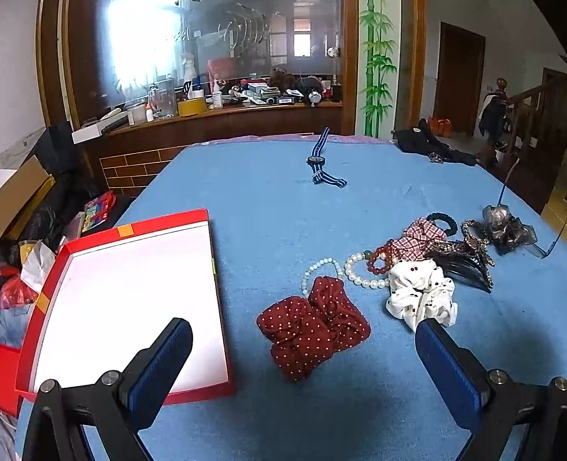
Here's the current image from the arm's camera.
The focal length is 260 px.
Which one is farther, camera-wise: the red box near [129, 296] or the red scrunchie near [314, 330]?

red box

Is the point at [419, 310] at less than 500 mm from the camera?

yes

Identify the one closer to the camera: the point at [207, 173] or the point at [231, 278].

point at [231, 278]

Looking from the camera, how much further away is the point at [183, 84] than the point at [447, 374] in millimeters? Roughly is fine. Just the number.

833

